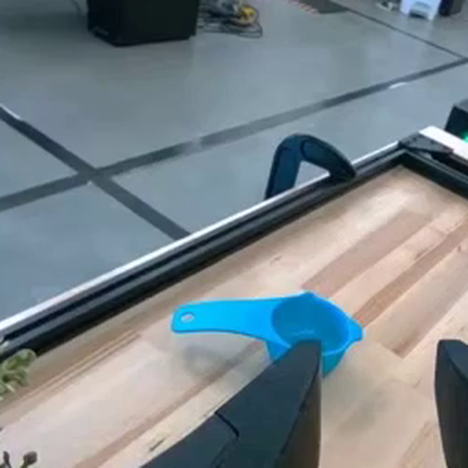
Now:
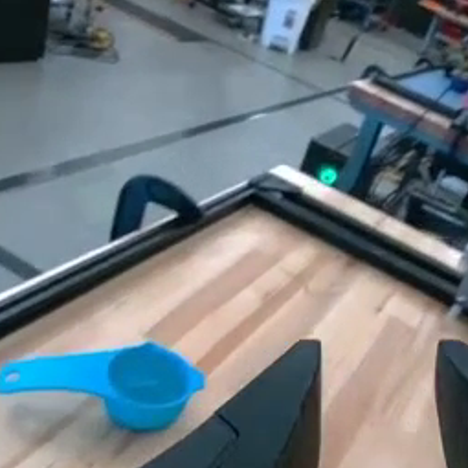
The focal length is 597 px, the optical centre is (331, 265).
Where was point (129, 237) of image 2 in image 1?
[284, 195]
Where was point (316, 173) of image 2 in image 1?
[462, 138]
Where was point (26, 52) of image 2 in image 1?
[180, 31]
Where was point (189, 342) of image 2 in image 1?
[346, 295]
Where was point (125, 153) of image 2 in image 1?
[268, 124]
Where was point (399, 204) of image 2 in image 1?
out of view
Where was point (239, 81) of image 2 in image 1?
[378, 51]
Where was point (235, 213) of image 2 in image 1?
[385, 174]
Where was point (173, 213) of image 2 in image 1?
[325, 172]
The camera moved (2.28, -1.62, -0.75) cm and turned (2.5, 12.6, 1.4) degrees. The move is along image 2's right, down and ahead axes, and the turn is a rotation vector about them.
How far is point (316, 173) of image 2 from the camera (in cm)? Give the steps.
Same point in image 1: (462, 138)
Lens distortion: small
Without the rotation = (462, 138) rotated by (-2.5, -12.6, -1.4) degrees = (325, 166)
Shift in x = 325 - 316 = 9 px, too small to triangulate
Estimated depth ≈ 232.4 cm
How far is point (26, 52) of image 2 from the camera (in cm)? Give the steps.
Same point in image 1: (180, 31)
Lens distortion: small
Without the rotation = (180, 31) rotated by (-2.5, -12.6, -1.4) degrees = (27, 48)
Shift in y = 48 - 52 = -4 px, too small to triangulate
Estimated depth ≈ 324.6 cm
